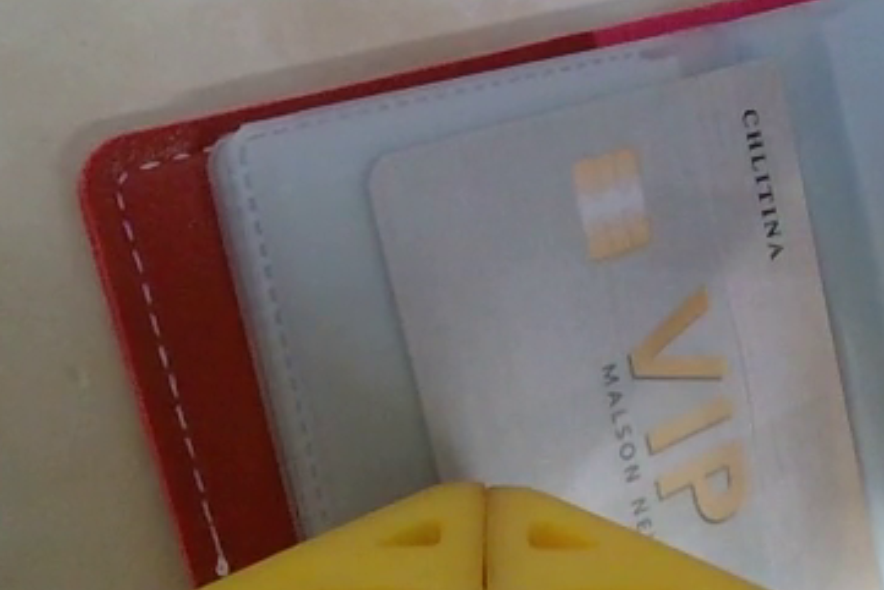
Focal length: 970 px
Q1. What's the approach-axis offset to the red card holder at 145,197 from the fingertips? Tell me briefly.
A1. The axial distance from the jaws to the red card holder at 145,197 is 0.8 centimetres.

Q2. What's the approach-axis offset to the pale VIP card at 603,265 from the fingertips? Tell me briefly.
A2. The axial distance from the jaws to the pale VIP card at 603,265 is 2.0 centimetres.

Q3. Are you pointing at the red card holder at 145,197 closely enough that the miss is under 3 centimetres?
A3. No

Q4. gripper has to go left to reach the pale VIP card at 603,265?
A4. No

